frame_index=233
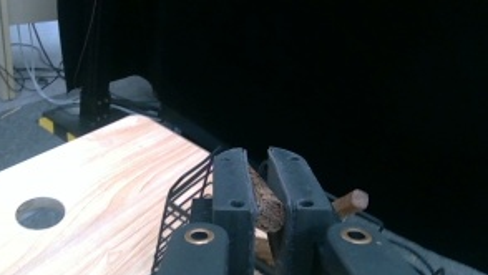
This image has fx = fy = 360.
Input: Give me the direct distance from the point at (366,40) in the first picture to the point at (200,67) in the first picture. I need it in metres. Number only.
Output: 0.63
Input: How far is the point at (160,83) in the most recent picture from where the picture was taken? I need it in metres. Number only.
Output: 1.56
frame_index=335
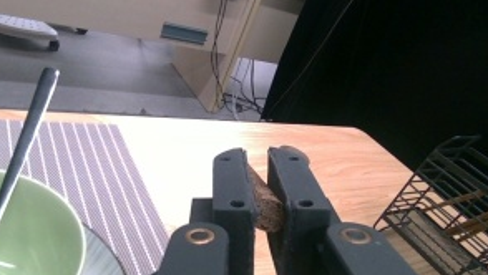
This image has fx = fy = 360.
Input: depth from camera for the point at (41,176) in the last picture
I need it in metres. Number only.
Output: 0.31
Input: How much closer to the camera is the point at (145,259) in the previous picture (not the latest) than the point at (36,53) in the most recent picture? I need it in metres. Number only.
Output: 1.33
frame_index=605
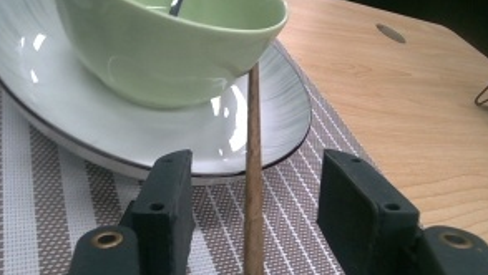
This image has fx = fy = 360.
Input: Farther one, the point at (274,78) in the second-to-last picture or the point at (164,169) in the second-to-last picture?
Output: point at (274,78) in the second-to-last picture
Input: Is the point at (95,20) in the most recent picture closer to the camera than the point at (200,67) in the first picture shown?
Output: Yes.
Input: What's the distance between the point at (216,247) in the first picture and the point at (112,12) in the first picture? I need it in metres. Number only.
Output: 1.45
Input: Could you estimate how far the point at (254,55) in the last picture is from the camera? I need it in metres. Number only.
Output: 0.18
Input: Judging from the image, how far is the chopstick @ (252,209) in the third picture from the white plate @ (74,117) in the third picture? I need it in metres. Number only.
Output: 0.10
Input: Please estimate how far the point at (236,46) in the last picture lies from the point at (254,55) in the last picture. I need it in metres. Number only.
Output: 0.02
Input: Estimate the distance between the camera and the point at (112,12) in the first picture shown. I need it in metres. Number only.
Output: 1.34
